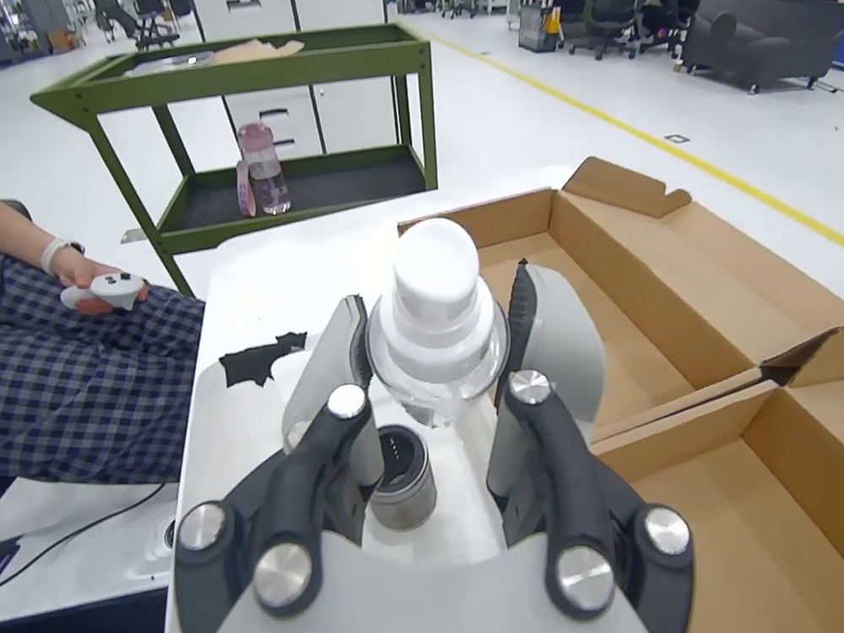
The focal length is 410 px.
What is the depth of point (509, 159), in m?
2.142
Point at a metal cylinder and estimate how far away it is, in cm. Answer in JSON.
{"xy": [403, 499], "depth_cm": 25.8}
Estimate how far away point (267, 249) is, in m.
0.587
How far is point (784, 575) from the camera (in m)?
0.252
